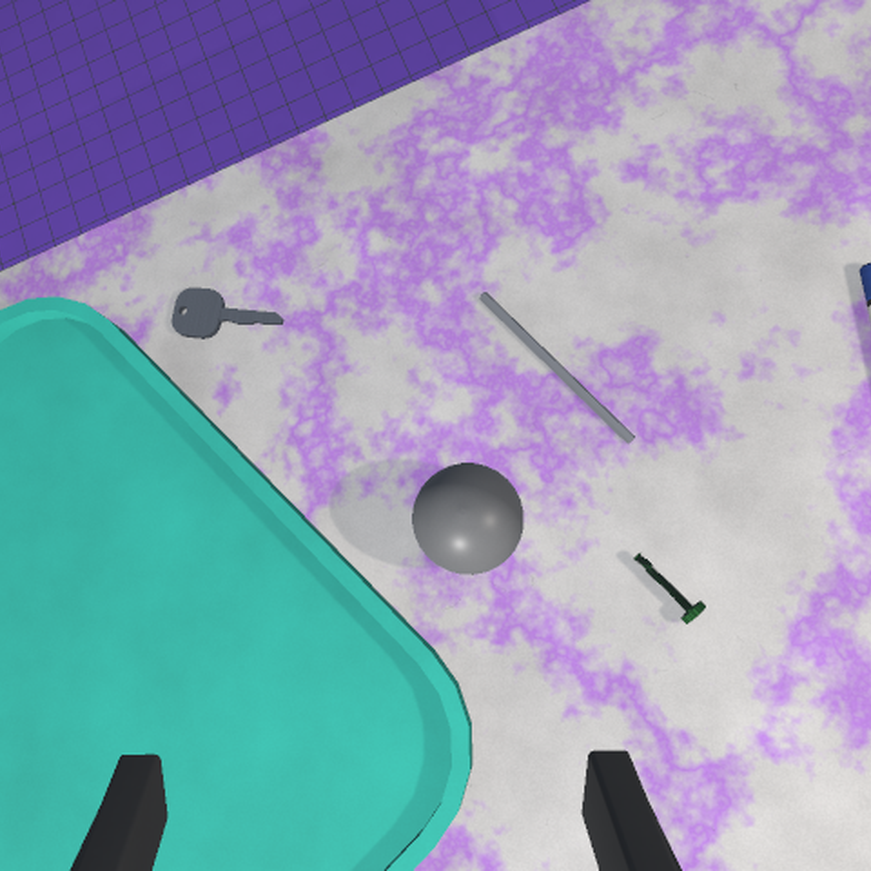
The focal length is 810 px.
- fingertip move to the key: 70 millimeters left; 26 millimeters up; 245 millimeters forward.
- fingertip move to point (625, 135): 106 millimeters right; 100 millimeters up; 256 millimeters forward.
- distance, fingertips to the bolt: 190 millimeters.
